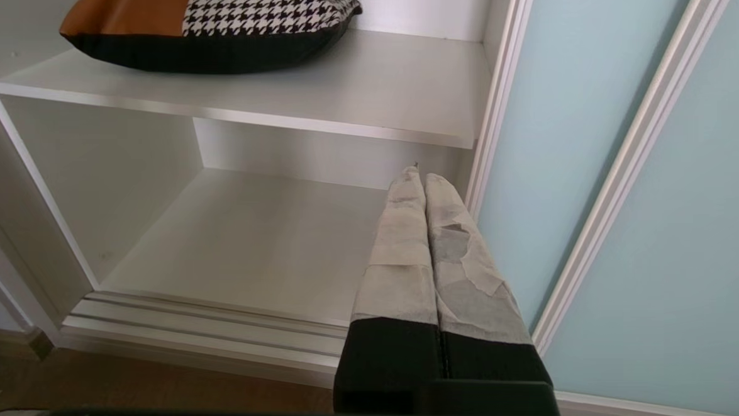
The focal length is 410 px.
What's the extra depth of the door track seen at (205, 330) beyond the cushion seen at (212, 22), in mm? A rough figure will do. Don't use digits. two hundred thirty-six millimetres
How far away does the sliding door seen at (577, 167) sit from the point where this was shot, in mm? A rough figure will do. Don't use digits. four hundred ninety-five millimetres
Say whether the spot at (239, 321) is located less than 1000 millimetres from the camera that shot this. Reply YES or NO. YES
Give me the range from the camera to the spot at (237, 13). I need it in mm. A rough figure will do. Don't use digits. five hundred eighty-eight millimetres
